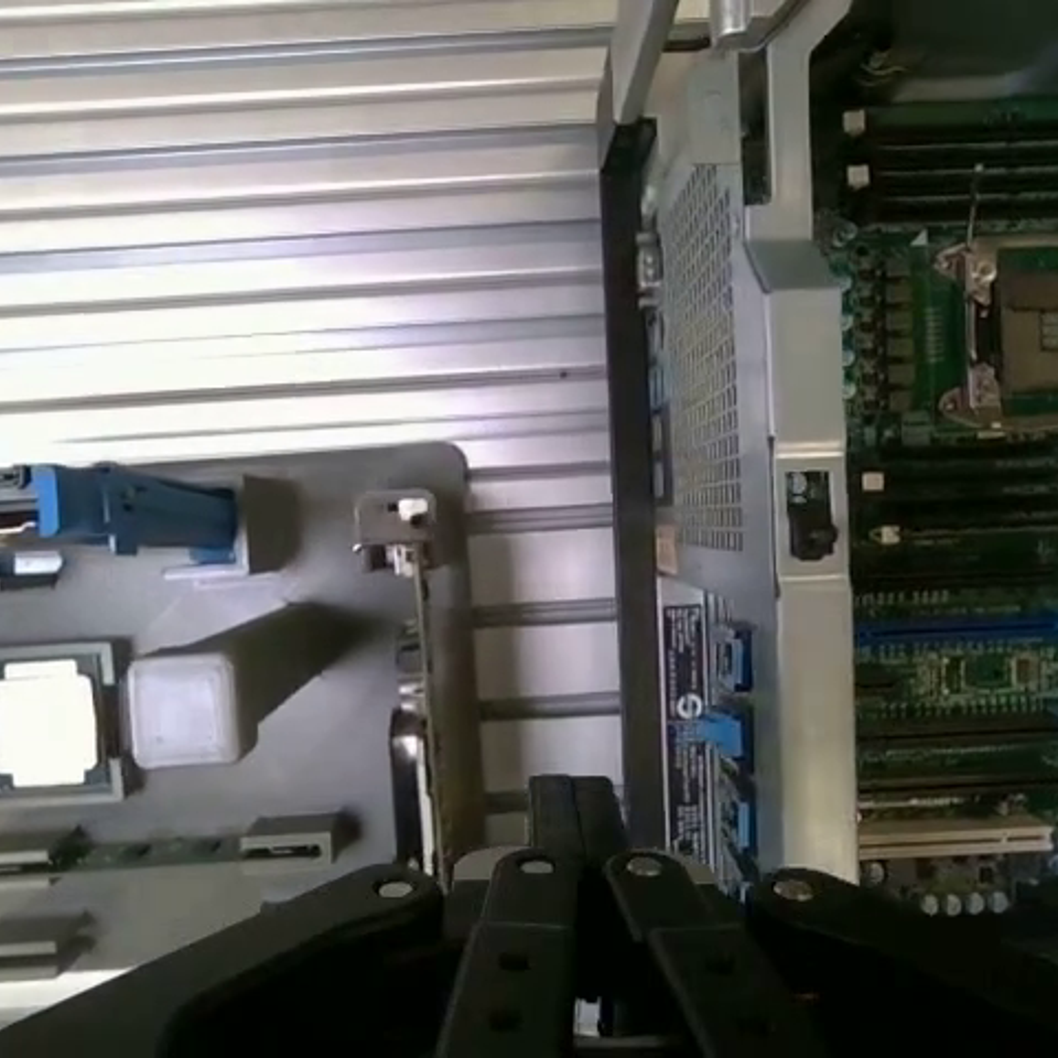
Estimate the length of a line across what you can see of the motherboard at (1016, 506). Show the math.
True size ≈ 31.8 cm
Edge pixels: (1016, 104), (1016, 915)
Size in the image = 915 - 104 = 811 px
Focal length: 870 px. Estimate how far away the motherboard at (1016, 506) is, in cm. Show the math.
Depth = focal length × true size / size in the image = 870 × 31.8 / 811 = 34.1 cm
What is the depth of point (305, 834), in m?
0.34
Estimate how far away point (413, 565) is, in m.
0.28
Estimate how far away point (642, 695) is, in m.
0.35
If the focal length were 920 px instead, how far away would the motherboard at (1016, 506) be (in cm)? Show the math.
Depth = focal length × true size / size in the image = 920 × 31.8 / 811 = 36.1 cm
